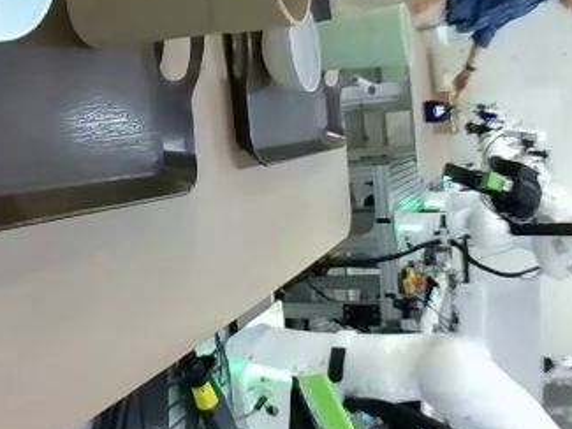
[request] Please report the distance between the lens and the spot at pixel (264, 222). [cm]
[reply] 77.4 cm
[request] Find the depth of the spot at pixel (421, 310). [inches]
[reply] 101.1 in
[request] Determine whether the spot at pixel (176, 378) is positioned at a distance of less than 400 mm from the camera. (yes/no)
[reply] no
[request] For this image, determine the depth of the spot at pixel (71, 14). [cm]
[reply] 42.1 cm
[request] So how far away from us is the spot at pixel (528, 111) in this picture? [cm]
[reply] 517.5 cm
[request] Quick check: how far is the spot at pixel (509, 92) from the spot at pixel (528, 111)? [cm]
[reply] 23.8 cm
